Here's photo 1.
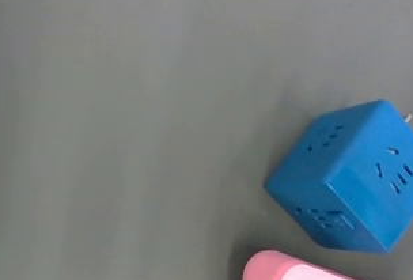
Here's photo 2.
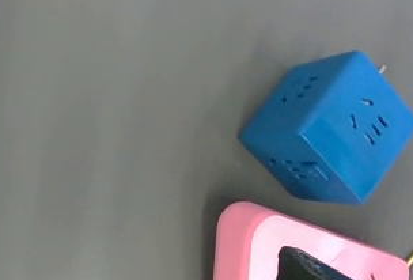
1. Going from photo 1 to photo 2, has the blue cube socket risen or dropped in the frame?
Risen.
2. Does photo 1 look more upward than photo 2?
Yes.
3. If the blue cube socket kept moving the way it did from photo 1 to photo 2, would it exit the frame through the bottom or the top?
The top.
